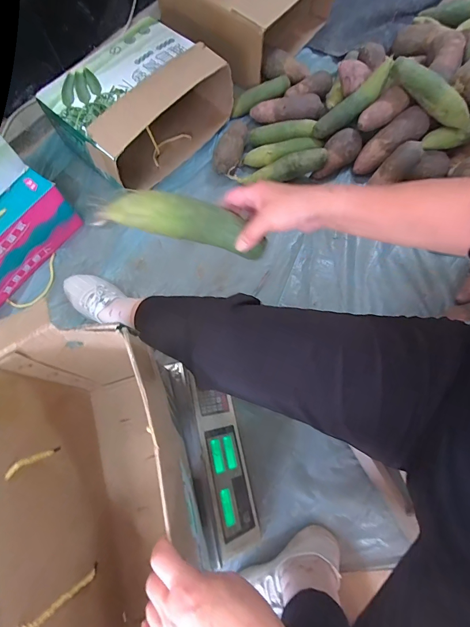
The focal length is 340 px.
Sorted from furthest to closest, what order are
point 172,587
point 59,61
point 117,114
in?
point 59,61 → point 117,114 → point 172,587

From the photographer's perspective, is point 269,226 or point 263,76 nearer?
point 269,226

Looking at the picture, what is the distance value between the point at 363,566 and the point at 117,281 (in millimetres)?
747

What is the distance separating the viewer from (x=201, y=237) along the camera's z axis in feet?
1.406

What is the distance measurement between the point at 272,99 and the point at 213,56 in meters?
0.179

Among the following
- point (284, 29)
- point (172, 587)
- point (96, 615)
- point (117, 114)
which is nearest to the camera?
point (172, 587)

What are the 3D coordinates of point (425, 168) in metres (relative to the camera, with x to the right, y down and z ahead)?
(0.453, -0.343, 0.796)

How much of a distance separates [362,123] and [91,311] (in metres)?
0.749

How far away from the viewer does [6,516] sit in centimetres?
33.2

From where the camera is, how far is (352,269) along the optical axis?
2.536 feet

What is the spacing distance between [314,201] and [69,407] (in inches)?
17.74

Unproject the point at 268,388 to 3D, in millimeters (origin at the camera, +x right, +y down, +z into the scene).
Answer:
(38, 86, 384)

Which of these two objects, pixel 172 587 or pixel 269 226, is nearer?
pixel 172 587

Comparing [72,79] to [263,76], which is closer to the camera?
[72,79]

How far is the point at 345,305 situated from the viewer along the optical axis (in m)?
0.759

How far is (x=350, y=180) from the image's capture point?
0.856 metres

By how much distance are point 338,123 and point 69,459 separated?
0.896 metres

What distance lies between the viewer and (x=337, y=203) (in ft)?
1.218

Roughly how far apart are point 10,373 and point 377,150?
0.860 meters

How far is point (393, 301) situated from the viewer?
0.766 m

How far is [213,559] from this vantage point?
0.520m

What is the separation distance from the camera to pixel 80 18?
2.848 feet

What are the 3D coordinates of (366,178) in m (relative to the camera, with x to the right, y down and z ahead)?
(0.334, -0.342, 0.852)
